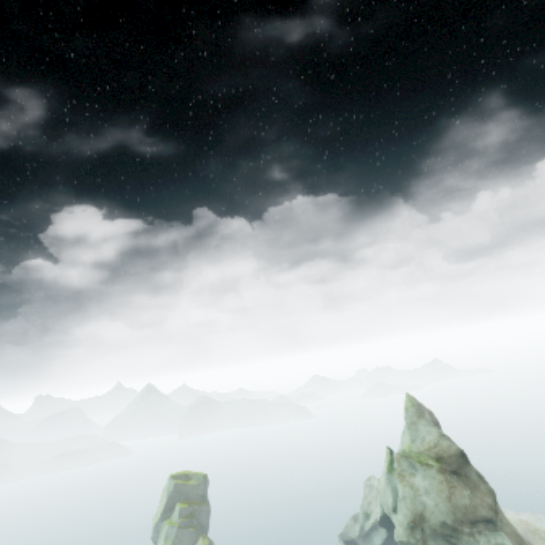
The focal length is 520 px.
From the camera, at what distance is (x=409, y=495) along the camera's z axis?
66009 mm

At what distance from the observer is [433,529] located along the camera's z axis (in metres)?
64.3

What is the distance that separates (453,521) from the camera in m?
64.1

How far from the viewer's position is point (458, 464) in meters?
67.7

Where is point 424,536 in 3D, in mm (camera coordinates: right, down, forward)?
(18247, 32671, 64513)

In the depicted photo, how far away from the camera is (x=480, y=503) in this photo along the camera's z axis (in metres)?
65.1

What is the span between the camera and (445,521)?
64.1 m

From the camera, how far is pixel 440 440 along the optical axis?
68.4m

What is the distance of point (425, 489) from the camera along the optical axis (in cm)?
6584

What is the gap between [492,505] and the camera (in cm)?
6585
